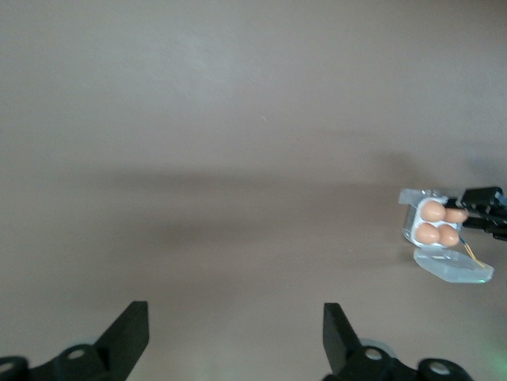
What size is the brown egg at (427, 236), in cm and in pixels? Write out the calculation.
Actual span ≈ 4.0 cm
Endpoints: (427, 223), (427, 244)
Apparent span = 244 - 223 = 21 px
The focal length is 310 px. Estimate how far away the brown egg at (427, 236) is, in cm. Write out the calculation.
Distance = focal length · actual span / apparent span = 310 · 4.0 / 21 = 59.0 cm
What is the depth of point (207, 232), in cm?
54.0
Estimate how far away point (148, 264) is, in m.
0.534
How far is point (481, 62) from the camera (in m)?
0.556
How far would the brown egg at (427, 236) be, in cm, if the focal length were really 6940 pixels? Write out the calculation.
Distance = focal length · actual span / apparent span = 6940 · 4.0 / 21 = 1321.9 cm
